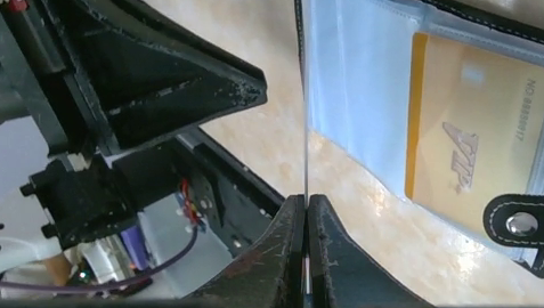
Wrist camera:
So is the spot at (270, 53) further from the camera than 0.7 m, would you say? Reply YES or NO.
NO
How far from the spot at (508, 65) is the spot at (501, 156)?
0.037 m
Please determine how far apart the yellow-orange credit card at pixel (482, 143) and the spot at (206, 235) are.
0.481 m
how far between the spot at (270, 53) and the spot at (293, 14)
0.044 m
